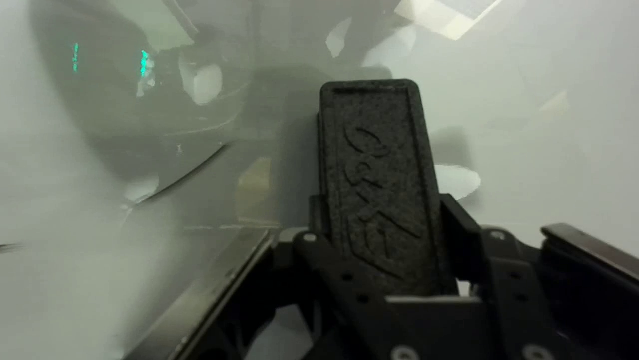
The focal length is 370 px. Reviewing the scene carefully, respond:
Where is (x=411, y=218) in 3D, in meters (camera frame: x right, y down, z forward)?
(0.036, 0.015, 0.143)

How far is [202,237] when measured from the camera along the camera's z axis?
6.95 inches

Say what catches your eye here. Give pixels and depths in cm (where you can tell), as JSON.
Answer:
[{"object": "black eraser", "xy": [374, 149], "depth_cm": 15.5}, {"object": "thin dark curved stroke", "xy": [187, 176]}]

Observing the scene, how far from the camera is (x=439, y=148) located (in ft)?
0.610

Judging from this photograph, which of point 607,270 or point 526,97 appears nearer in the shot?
point 607,270

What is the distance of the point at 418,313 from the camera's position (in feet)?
0.296

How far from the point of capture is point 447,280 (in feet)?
0.435

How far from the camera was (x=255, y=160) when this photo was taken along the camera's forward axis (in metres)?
0.181

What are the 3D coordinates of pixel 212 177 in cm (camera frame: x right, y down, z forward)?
(-5.2, -0.1, 18.1)

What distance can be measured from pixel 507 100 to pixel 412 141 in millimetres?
88

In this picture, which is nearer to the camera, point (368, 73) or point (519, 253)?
point (519, 253)

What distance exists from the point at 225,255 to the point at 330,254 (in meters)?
0.032

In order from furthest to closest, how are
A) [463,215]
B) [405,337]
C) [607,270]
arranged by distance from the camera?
1. [463,215]
2. [607,270]
3. [405,337]

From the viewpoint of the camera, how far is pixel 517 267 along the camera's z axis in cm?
9.9

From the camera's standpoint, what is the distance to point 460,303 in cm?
9.4

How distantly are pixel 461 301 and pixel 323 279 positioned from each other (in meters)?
0.037

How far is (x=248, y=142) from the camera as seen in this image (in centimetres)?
18.5

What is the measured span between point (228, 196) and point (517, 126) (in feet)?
0.526
